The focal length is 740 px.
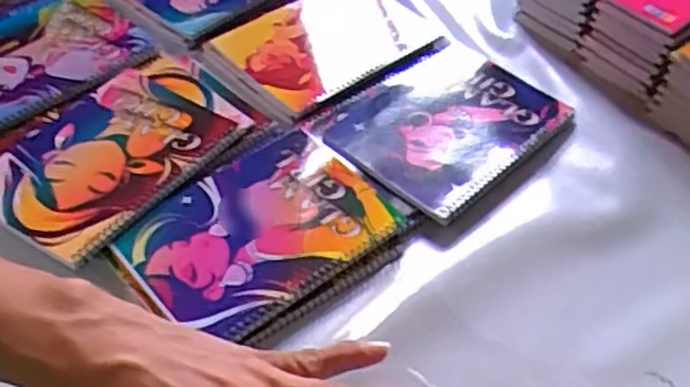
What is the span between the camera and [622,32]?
27.64 inches

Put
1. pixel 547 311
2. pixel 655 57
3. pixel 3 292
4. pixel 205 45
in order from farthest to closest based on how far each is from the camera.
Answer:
pixel 205 45 > pixel 655 57 > pixel 547 311 > pixel 3 292

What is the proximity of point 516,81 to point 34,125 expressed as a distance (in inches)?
17.94

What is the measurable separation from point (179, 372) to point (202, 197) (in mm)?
345

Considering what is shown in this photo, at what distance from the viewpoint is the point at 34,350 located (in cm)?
28.4

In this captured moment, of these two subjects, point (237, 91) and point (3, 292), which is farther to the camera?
point (237, 91)

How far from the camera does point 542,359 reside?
54.4 centimetres

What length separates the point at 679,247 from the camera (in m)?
0.60

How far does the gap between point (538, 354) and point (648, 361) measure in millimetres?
81

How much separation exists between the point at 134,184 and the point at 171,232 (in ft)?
0.19

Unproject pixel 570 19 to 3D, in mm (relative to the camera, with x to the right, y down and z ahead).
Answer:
(232, -179, 752)

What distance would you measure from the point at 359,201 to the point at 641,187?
0.25m

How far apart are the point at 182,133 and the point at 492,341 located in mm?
327

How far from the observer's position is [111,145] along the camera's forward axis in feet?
2.13

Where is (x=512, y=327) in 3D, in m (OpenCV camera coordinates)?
(0.128, 0.102, 0.561)

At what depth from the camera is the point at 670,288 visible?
1.913 feet

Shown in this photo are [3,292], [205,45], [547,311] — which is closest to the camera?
[3,292]

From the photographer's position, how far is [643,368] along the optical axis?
540mm

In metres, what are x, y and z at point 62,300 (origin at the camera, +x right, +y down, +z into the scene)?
(-0.113, 0.043, 0.297)

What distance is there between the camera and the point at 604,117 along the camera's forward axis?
70.2 centimetres

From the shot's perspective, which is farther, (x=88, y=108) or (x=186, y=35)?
(x=186, y=35)

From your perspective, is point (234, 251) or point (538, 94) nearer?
point (234, 251)

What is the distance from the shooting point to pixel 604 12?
706 mm
